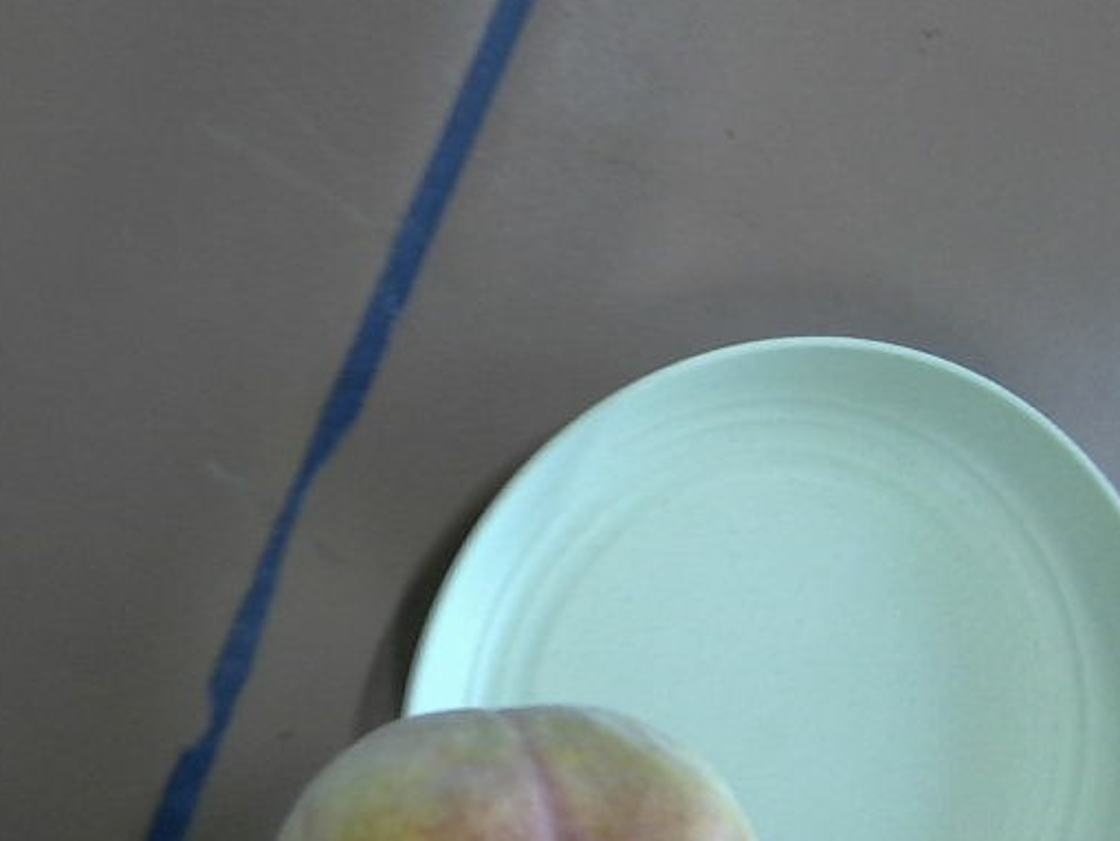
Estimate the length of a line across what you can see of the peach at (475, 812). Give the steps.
True span ≈ 6.3 cm
Endpoints: (291, 812), (740, 812)
Apparent span = 740 − 291 = 449 px
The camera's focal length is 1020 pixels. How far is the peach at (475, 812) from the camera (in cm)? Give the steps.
Depth = focal length × true span / apparent span = 1020 × 6.3 / 449 = 14.3 cm
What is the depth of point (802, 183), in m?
0.291
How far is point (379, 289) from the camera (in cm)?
27.5
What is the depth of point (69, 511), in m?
0.264
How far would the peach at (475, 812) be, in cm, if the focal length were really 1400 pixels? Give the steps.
Depth = focal length × true span / apparent span = 1400 × 6.3 / 449 = 19.6 cm
